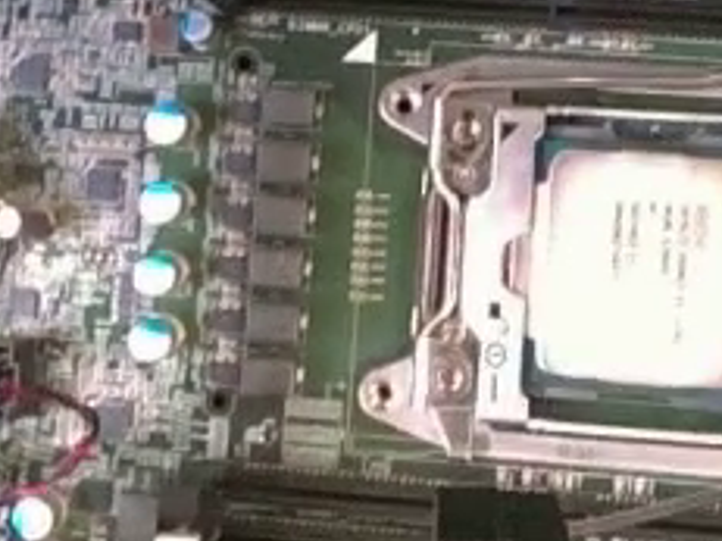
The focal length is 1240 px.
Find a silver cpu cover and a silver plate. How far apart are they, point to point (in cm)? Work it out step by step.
Silver cpu cover: at (664, 261), depth ≈ 22.6 cm
Silver plate: at (476, 114), depth ≈ 23.2 cm
Offset across the image ≈ 4.3 cm
Depth offset = 23.2 − 22.6 = 0.6 cm
Total distance = √(offset across the image² + depth offset²) = √(4.3² + 0.6²) = 4.3 cm
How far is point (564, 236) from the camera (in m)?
0.228
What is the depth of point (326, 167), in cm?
24.0
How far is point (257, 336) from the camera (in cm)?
23.4
